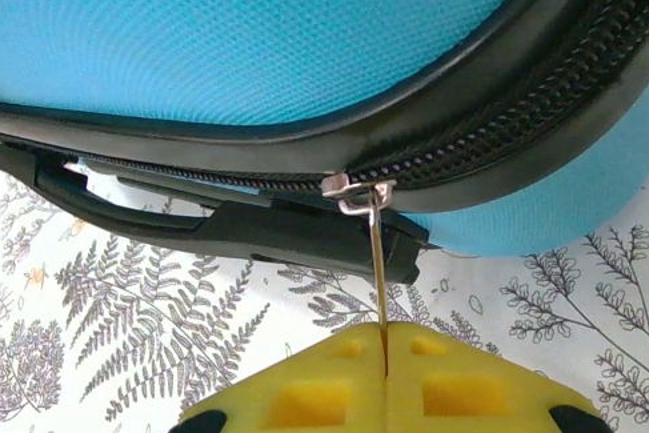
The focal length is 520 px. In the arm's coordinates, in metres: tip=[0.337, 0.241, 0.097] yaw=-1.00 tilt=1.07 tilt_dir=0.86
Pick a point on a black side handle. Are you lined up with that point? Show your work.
Black side handle: at (283, 231)
Going straight down, the gripper lands at: (511, 398)
Error right in the image ≈ -0.034 m
Error up in the image ≈ 0.034 m
Image right, in the arm's axes = (cos(yaw), sin(yaw)) = (cos(-1.00), sin(-1.00)) = (0.540, -0.841)
Image up, in the arm's axes = (-sin(yaw), cos(yaw)) = (0.841, 0.540)
Move = error right · image right + error up · image up = -0.034 · (0.540, -0.841) + 0.034 · (0.841, 0.540) = (0.010, 0.047) m
Target = tip + move = (0.337, 0.241) + (0.010, 0.047) = (0.347, 0.288) m
Distance to move = √(0.010² + 0.047²) = 0.048 m
Lined up (within 0.02 m)? 0.048 ≥ 0.02, so no
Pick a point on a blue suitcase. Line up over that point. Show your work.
Blue suitcase: at (229, 19)
Going straight down, the gripper lands at: (511, 398)
Error right in the image ≈ 0.004 m
Error up in the image ≈ 0.033 m
Image right, in the arm's axes = (cos(yaw), sin(yaw)) = (cos(-1.00), sin(-1.00)) = (0.540, -0.841)
Image up, in the arm's axes = (-sin(yaw), cos(yaw)) = (0.841, 0.540)
Move = error right · image right + error up · image up = 0.004 · (0.540, -0.841) + 0.033 · (0.841, 0.540) = (0.030, 0.014) m
Target = tip + move = (0.337, 0.241) + (0.030, 0.014) = (0.367, 0.255) m
Distance to move = √(0.030² + 0.014²) = 0.033 m
Lined up before the move (within 0.02 m)? 0.033 ≥ 0.02, so no
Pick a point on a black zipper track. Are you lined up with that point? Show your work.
Black zipper track: at (611, 31)
Going straight down, the gripper lands at: (511, 398)
Error right in the image ≈ 0.050 m
Error up in the image ≈ 0.038 m
Image right, in the arm's axes = (cos(yaw), sin(yaw)) = (cos(-1.00), sin(-1.00)) = (0.540, -0.841)
Image up, in the arm's axes = (-sin(yaw), cos(yaw)) = (0.841, 0.540)
Move = error right · image right + error up · image up = 0.050 · (0.540, -0.841) + 0.038 · (0.841, 0.540) = (0.059, -0.022) m
Target = tip + move = (0.337, 0.241) + (0.059, -0.022) = (0.396, 0.219) m
Distance to move = √(0.059² + (-0.022)²) = 0.063 m
Lined up (within 0.02 m)? 0.063 ≥ 0.02, so no
